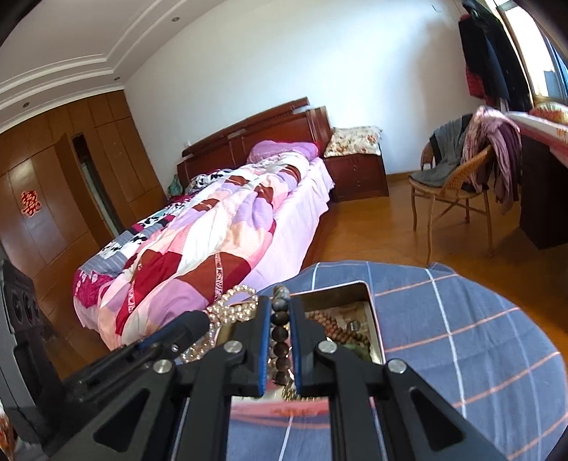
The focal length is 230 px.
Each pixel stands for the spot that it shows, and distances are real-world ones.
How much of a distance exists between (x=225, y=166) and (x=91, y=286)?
1959 mm

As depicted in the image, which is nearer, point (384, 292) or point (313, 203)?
point (384, 292)

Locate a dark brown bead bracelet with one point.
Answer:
(279, 338)

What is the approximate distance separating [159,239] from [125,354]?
95.2 centimetres

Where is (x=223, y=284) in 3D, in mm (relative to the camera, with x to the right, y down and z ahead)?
(-179, 158, 645)

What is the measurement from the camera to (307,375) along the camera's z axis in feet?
0.216

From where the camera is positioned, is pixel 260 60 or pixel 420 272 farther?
pixel 260 60

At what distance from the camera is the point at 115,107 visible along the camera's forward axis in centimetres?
244.8

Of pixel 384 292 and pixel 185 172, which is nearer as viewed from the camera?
pixel 384 292

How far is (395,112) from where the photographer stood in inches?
72.79

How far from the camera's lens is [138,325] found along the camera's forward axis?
562mm

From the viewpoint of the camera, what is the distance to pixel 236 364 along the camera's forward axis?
68 mm

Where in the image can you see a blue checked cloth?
(469, 327)

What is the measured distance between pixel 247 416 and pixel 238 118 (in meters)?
2.721

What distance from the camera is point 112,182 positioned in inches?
97.36

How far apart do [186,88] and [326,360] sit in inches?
126.98

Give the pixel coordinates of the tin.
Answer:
(372,319)

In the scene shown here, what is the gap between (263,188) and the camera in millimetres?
1156

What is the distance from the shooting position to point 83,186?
6.225ft

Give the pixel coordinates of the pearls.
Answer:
(233, 310)

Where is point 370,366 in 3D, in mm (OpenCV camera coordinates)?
(32, 48, 67)
